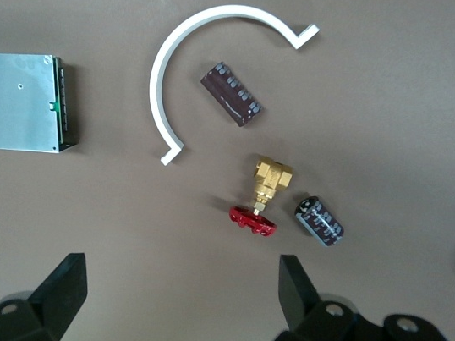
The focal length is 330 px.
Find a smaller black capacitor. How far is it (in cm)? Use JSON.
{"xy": [319, 221], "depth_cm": 33.5}
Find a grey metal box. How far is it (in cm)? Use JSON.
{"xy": [2, 101], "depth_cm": 33.1}
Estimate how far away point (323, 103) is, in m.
0.333
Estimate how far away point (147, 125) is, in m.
0.360
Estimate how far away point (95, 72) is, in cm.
35.3
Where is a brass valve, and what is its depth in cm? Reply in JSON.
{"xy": [260, 195], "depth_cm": 33.5}
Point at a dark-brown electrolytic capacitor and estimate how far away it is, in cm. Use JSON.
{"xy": [232, 93], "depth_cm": 31.5}
